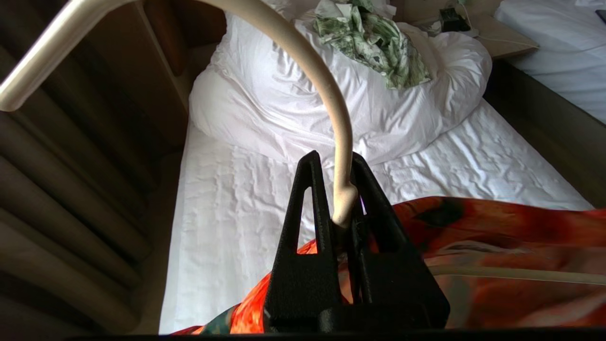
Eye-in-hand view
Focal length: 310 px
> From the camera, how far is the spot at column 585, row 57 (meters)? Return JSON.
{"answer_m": 1.30}
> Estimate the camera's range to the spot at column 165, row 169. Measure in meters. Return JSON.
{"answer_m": 2.07}
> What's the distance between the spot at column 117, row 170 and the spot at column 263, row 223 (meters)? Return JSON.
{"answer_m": 1.23}
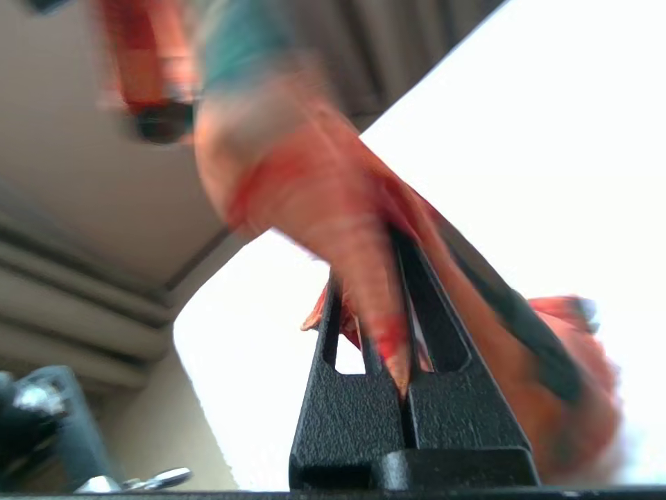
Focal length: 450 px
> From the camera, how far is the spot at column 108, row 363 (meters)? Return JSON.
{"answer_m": 1.56}
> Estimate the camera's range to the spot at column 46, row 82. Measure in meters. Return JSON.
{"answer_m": 1.17}
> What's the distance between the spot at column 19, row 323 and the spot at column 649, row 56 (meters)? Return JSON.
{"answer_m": 1.63}
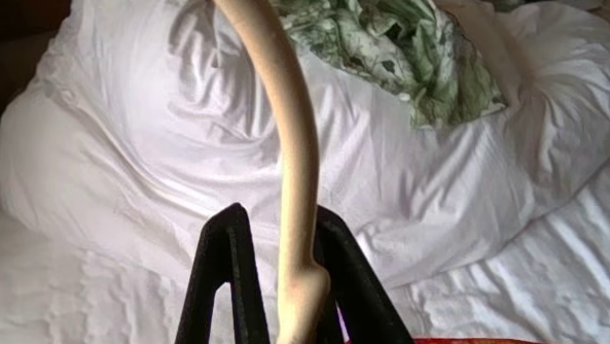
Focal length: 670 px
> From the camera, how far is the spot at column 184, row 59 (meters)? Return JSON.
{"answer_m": 0.92}
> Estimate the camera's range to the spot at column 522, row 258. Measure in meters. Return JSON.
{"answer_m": 1.05}
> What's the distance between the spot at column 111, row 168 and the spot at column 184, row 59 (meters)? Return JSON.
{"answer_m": 0.26}
